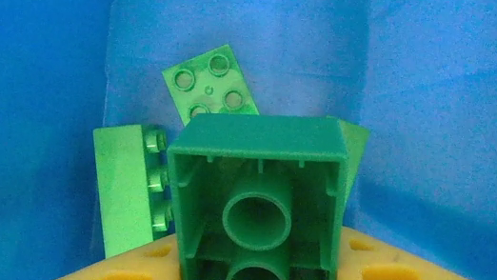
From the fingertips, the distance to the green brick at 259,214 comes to 2.0 centimetres.
